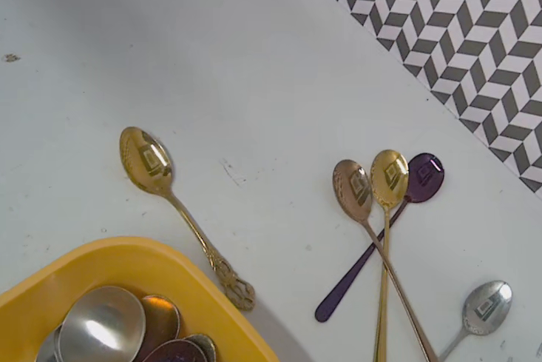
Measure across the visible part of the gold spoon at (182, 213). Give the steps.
True size ≈ 17.7 cm
Edges: (124, 129), (249, 309)
Apparent size = √((249 - 124)² + (309 - 129)²) = 219 px
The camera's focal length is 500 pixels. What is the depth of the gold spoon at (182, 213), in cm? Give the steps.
Depth = focal length · true size / apparent size = 500 · 17.7 / 219 = 40.4 cm
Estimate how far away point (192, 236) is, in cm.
39.7
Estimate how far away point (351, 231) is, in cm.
46.3
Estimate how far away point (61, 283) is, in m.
0.299
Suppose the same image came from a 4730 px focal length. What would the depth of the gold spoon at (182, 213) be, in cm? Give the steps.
Depth = focal length · true size / apparent size = 4730 · 17.7 / 219 = 382.3 cm
